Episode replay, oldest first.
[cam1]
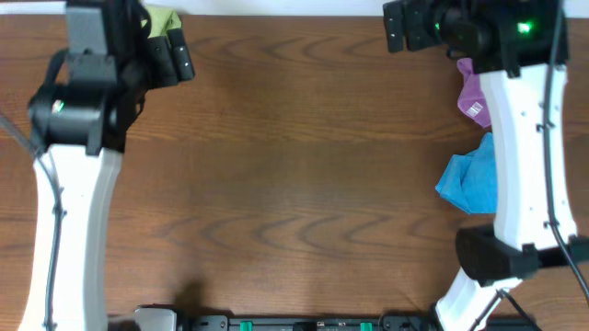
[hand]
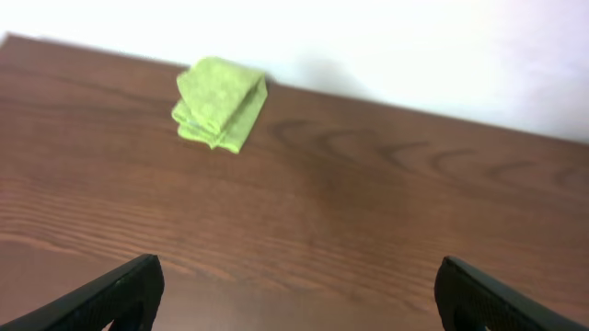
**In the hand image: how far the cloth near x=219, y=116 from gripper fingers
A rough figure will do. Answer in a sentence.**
I estimate 0.40m.

